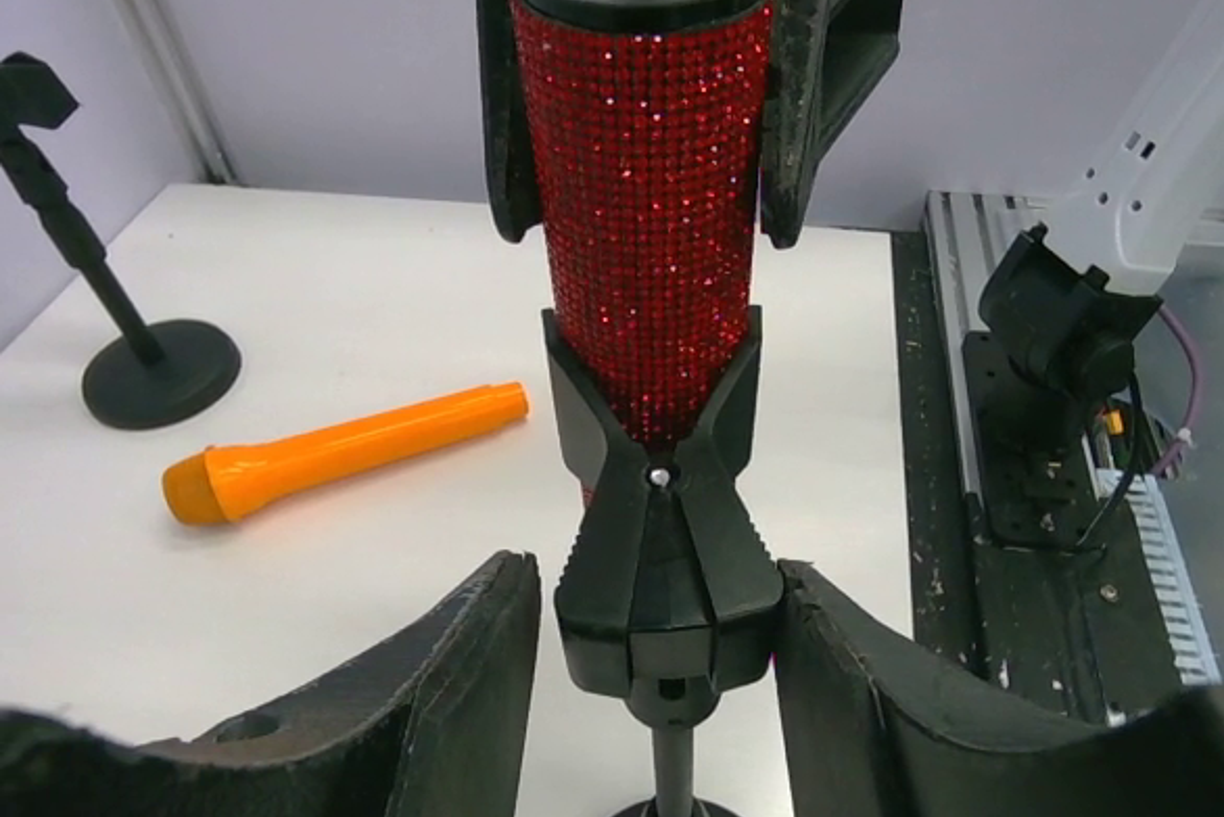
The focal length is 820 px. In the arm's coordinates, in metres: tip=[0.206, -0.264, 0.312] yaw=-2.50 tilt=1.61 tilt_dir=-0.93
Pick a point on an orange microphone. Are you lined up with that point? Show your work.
Orange microphone: at (224, 483)
Spot straight below the gripper: (651, 572)
Gap right in the picture ~ -0.277 m
Gap up in the picture ~ 0.243 m
Picture right, in the arm's axes = (cos(yaw), sin(yaw)) = (cos(-2.50), sin(-2.50)) = (-0.801, -0.598)
Picture up, in the arm's axes = (-sin(yaw), cos(yaw)) = (0.598, -0.801)
Move = gap right * picture right + gap up * picture up = -0.277 * (-0.801, -0.598) + 0.243 * (0.598, -0.801) = (0.367, -0.029) m
Goal = tip + move = (0.206, -0.264) + (0.367, -0.029) = (0.573, -0.293) m
Length of the move = sqrt(0.367**2 + (-0.029)**2) = 0.368 m
Lined up (within 0.02 m)? 0.368 >= 0.02, so no
